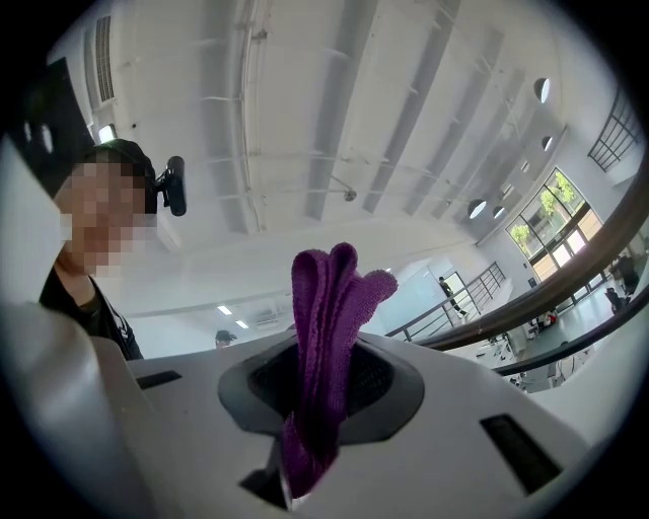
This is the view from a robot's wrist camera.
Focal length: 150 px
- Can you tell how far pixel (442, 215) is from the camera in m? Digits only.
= 4.53
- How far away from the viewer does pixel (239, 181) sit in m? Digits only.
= 1.95
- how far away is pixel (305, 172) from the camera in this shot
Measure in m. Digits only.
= 2.49
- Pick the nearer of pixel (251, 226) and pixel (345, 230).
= pixel (251, 226)
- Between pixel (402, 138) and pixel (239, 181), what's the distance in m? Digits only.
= 3.15
